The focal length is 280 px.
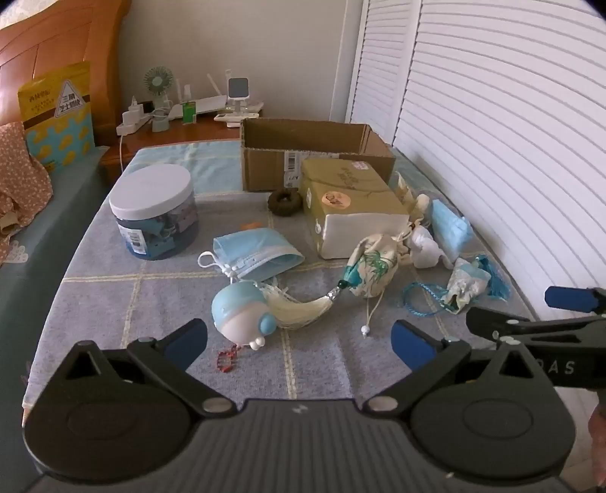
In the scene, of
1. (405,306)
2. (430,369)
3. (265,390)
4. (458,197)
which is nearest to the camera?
(430,369)

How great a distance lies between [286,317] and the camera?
0.237 m

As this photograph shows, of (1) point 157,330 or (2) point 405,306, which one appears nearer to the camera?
(1) point 157,330

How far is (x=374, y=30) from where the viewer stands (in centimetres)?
68.4

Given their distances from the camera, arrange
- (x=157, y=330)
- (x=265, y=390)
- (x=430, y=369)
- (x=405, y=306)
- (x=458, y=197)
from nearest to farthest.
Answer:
(x=430, y=369)
(x=265, y=390)
(x=157, y=330)
(x=405, y=306)
(x=458, y=197)

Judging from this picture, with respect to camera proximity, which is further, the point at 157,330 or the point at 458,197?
the point at 458,197

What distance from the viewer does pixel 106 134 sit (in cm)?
70.7

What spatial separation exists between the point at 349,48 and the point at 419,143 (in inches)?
24.24

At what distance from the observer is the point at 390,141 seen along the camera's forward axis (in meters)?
0.646

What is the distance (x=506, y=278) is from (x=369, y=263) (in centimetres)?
22.7

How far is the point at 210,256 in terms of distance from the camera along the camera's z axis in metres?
0.299

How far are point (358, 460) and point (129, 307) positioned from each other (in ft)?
0.870

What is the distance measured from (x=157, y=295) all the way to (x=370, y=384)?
0.213 meters

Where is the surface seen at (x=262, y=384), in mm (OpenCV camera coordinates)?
(-29, 100, 201)

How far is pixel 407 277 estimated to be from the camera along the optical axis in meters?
0.296

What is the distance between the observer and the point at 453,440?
42mm

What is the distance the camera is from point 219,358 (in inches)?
8.38

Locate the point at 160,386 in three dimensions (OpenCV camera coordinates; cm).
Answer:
(-3.9, 3.7, 6.5)

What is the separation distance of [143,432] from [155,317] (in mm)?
217

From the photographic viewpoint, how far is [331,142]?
486 millimetres

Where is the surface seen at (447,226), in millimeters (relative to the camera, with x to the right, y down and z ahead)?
(181, -35, 311)

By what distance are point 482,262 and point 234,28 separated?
1037mm
